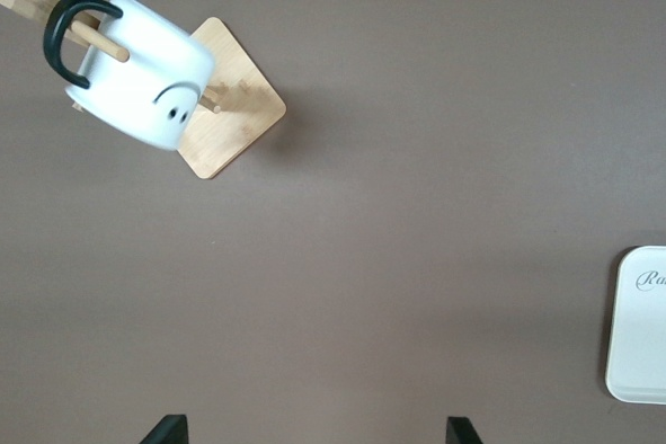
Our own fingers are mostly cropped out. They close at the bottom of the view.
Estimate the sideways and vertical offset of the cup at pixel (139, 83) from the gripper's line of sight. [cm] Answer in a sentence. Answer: For a straight-on approach to the cup at pixel (139, 83), shift the end effector 15 centimetres left and 19 centimetres up.
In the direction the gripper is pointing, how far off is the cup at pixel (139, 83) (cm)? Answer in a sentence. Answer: The remaining forward travel before the fingers are even with the cup at pixel (139, 83) is 18 centimetres.
